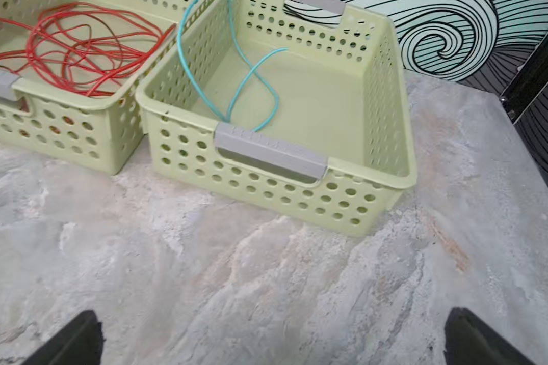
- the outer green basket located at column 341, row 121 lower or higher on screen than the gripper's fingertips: higher
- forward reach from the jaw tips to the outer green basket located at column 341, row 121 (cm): 31
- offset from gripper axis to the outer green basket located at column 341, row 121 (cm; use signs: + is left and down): (-9, 8)
